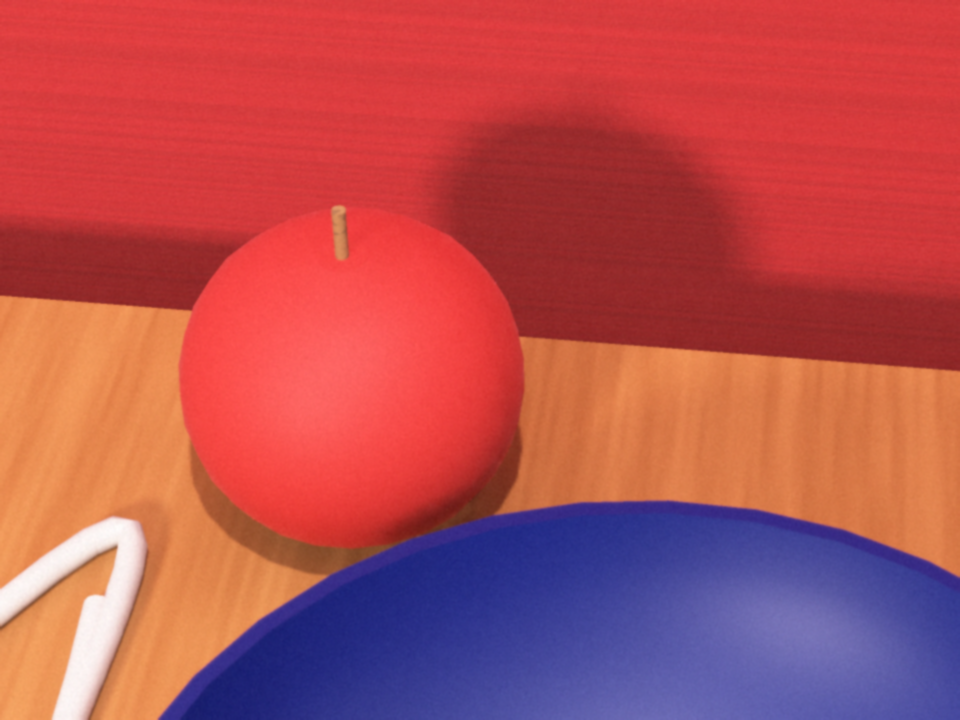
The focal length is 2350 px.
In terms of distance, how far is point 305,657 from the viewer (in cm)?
37.6

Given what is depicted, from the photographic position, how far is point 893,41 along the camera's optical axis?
1.589ft

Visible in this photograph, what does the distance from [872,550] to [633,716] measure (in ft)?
0.159

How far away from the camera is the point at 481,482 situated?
0.420m

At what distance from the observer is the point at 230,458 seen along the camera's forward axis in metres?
0.409

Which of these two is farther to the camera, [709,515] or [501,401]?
[501,401]

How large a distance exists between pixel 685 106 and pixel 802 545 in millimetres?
146

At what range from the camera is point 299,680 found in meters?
0.375

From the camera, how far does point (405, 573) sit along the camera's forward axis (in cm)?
38.2

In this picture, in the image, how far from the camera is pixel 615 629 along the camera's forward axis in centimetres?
39.2

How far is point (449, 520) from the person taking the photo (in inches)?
17.36

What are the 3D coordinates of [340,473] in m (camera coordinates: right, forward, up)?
(-0.024, 0.401, -0.019)

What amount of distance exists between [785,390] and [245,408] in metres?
0.119

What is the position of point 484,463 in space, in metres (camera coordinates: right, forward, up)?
(0.001, 0.415, -0.018)

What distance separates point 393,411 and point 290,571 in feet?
0.162

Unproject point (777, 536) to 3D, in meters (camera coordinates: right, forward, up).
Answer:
(0.049, 0.385, -0.029)

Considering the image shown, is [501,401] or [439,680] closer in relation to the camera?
[439,680]

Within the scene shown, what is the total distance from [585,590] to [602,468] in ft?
0.203

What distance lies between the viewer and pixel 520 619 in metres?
0.390

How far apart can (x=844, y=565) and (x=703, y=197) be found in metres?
0.153

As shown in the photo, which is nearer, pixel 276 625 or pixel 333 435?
pixel 276 625
